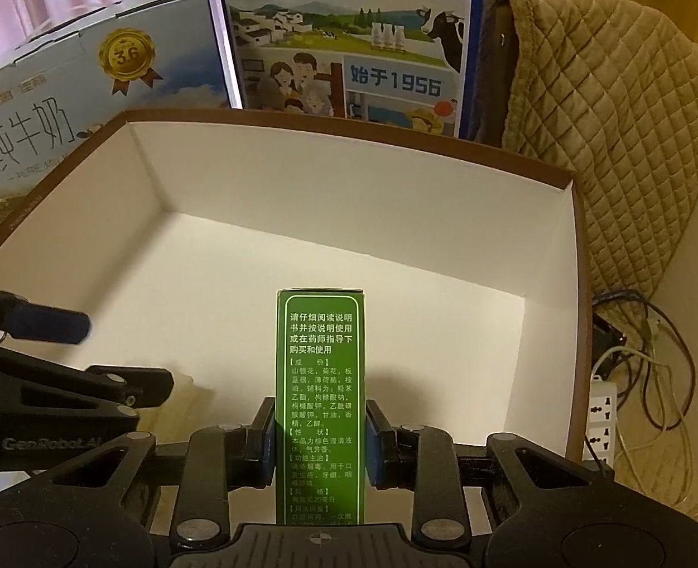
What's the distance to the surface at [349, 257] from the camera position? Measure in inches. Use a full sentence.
Measured from the camera, the surface at [349, 257] is 12.9 in away.

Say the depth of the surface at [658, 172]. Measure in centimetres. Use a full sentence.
The surface at [658, 172] has a depth from the camera of 45.9 cm.

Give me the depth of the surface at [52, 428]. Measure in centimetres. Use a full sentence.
Along the camera's viewing axis, the surface at [52, 428] is 8.8 cm out.

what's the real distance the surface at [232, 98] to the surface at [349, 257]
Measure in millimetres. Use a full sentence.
The vector from the surface at [232, 98] to the surface at [349, 257] has a length of 176 mm.

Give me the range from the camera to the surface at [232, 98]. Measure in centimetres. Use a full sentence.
Measured from the camera, the surface at [232, 98] is 33.5 cm away.

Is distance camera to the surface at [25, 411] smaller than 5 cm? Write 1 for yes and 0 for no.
0

